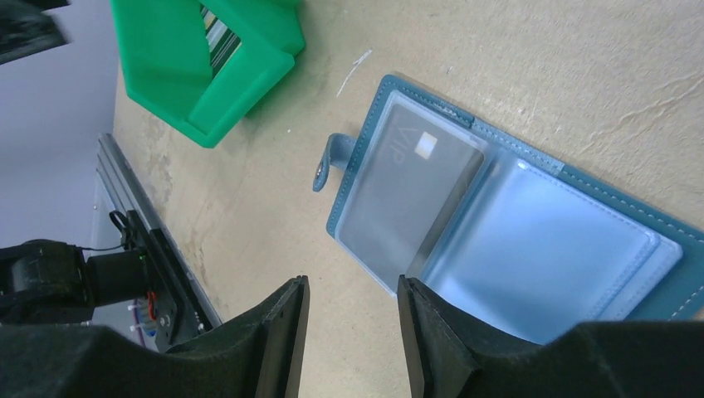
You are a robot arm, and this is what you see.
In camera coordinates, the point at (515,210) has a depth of 14.3 centimeters.
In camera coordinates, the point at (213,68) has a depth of 29.5 centimeters.
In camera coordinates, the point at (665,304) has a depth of 12.1 centimeters.
